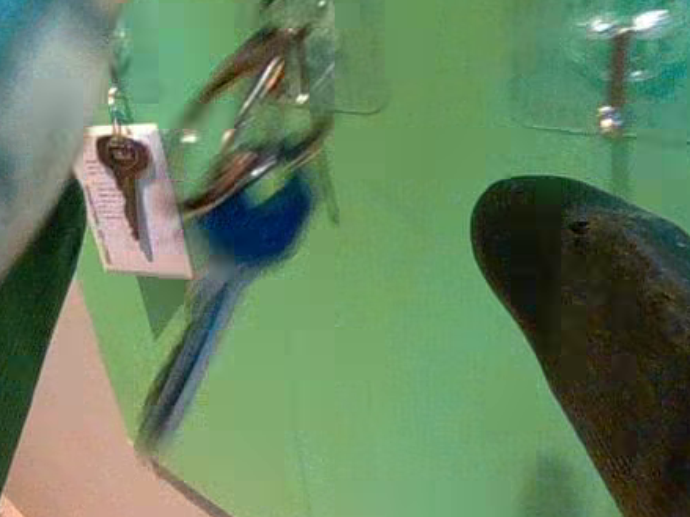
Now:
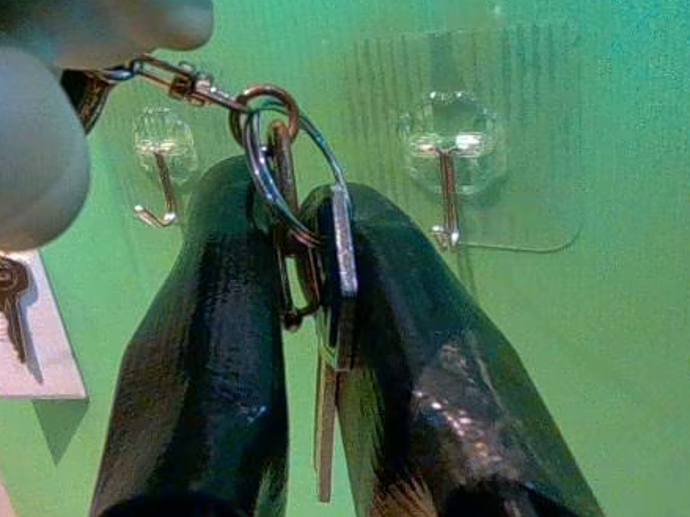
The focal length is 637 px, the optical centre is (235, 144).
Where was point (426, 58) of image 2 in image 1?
out of view
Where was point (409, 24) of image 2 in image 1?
out of view
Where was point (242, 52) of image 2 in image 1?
out of view
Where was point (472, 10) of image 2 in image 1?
out of view
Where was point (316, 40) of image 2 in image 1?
out of view
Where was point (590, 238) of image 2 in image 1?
out of view
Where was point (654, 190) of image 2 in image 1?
out of view
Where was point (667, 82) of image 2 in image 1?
out of view
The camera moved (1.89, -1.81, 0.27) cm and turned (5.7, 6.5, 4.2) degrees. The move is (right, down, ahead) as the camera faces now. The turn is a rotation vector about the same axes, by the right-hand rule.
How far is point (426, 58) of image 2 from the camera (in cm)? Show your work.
In image 1: out of view, so can't triangulate
Estimated depth ≈ 14.9 cm
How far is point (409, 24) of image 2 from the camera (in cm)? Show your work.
In image 1: out of view, so can't triangulate
Estimated depth ≈ 14.9 cm
